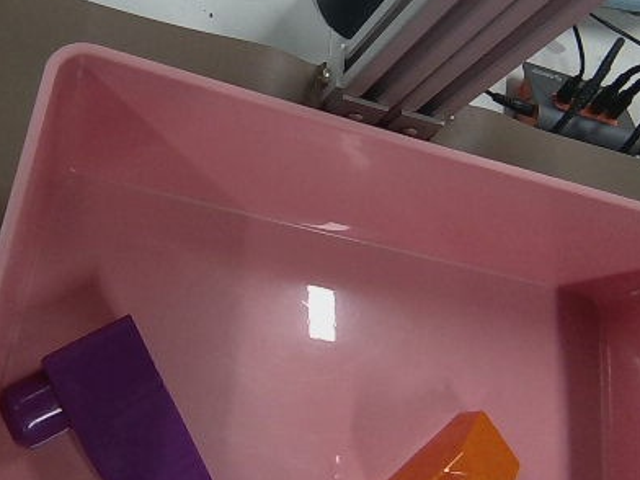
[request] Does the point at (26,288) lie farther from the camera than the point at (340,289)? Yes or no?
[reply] No.
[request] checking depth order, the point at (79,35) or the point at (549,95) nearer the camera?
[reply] point at (79,35)
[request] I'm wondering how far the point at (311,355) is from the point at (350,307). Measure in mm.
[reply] 31
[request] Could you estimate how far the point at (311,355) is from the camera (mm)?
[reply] 360
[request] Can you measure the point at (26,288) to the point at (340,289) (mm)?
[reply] 146
